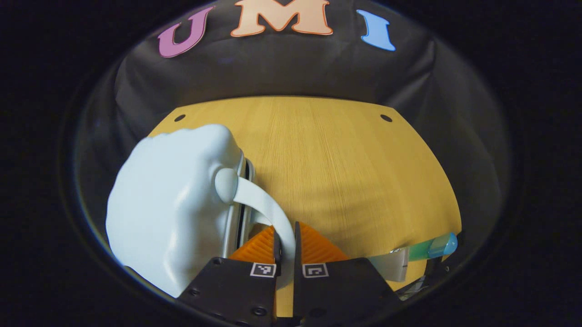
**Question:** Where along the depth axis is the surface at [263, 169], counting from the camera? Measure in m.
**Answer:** 0.298 meters.

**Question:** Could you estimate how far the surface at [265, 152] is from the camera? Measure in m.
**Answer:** 0.328 meters.

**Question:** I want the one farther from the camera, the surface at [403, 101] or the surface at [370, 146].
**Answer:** The surface at [403, 101].

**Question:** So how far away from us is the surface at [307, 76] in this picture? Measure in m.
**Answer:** 0.445 meters.

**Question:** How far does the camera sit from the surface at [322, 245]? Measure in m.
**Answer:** 0.099 meters.

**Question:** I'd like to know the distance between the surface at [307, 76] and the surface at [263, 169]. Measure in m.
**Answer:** 0.437 meters.

